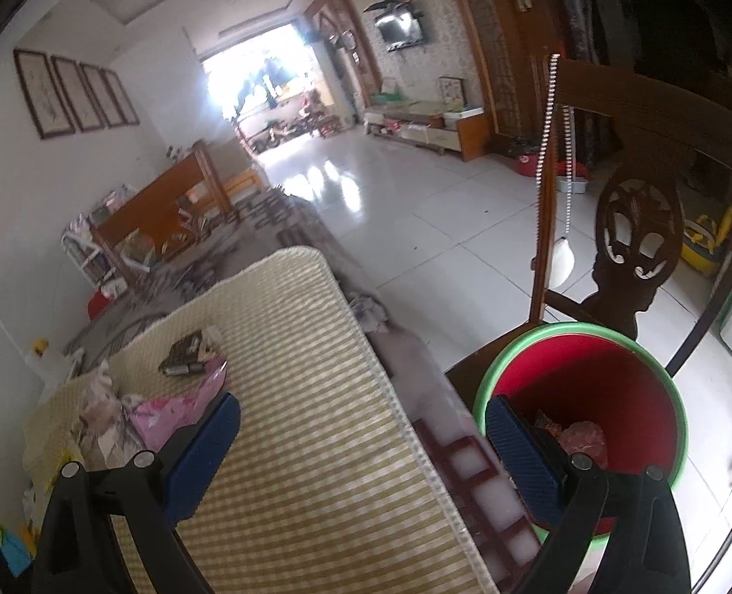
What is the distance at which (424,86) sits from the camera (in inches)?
104.92

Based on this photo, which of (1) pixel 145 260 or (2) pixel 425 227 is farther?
(2) pixel 425 227

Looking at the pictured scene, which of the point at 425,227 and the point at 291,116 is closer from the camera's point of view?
the point at 425,227

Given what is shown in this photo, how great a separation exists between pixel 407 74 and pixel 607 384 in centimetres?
362.2

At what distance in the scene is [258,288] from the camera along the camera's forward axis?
0.395 meters

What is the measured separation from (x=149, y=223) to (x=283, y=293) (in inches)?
23.96

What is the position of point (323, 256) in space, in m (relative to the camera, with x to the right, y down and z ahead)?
(-0.056, -0.054, 0.399)

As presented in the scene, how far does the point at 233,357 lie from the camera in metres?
0.315

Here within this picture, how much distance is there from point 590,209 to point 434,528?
6.430 ft

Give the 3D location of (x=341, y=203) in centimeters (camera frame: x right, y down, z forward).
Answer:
(-19.3, -75.8, 237.8)

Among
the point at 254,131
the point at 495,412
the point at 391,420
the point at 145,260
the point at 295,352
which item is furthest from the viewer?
the point at 254,131

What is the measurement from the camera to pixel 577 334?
0.972ft

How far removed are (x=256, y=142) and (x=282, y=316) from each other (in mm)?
4937

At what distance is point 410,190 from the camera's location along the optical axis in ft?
7.247

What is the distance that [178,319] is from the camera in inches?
16.59

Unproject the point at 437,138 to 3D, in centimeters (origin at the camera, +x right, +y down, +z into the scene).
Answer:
(64.8, -144.9, 246.6)

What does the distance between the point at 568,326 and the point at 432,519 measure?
10.55 inches

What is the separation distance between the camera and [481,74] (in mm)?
1854

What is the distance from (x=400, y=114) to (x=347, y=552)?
3482mm

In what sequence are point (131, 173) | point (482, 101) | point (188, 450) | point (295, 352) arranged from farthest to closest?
point (482, 101), point (131, 173), point (295, 352), point (188, 450)

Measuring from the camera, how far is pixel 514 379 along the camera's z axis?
1.048ft

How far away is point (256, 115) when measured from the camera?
404.1 cm
